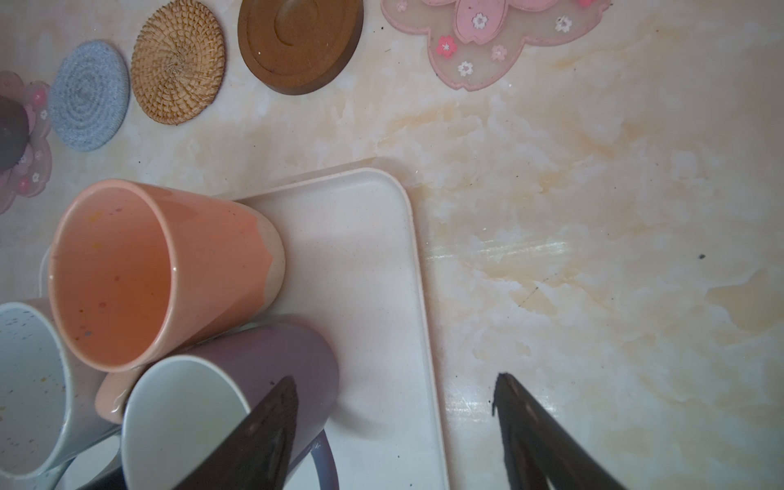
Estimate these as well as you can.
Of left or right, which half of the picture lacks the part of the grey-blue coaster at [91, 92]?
Right.
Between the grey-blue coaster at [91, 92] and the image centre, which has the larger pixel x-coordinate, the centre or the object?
The centre.
